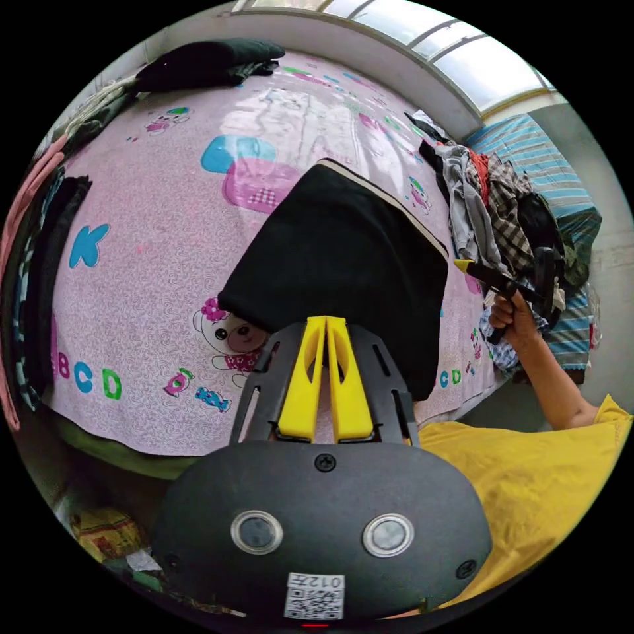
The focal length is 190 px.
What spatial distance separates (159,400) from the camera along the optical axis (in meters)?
0.179

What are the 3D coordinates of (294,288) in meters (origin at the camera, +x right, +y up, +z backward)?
(-0.029, 0.039, -0.215)

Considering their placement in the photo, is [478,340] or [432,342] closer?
[432,342]

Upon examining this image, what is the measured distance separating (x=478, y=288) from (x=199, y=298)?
35.29 inches

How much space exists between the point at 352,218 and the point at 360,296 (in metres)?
0.117

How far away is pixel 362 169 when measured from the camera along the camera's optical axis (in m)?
0.360

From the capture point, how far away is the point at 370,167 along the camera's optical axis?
37.3cm

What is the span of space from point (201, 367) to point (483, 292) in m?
0.967

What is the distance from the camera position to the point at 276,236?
0.223 m

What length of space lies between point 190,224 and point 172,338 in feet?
0.551

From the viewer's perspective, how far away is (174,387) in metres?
0.191

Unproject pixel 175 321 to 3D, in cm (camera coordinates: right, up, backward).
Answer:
(-18.8, 0.1, -20.1)

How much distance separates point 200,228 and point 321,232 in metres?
0.179

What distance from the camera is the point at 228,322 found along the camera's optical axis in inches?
9.15

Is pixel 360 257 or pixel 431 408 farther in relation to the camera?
pixel 431 408

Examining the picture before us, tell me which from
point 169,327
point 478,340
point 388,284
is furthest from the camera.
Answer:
point 478,340

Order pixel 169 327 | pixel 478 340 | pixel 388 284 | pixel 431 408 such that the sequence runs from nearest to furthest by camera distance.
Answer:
pixel 169 327, pixel 388 284, pixel 431 408, pixel 478 340

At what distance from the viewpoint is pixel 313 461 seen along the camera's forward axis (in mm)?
47

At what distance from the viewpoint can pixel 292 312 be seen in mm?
209

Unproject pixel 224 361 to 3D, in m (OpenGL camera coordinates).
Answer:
(-0.125, -0.052, -0.226)

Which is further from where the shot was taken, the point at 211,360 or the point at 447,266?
the point at 447,266

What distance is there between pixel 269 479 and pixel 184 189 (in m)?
0.374

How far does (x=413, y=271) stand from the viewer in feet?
1.001
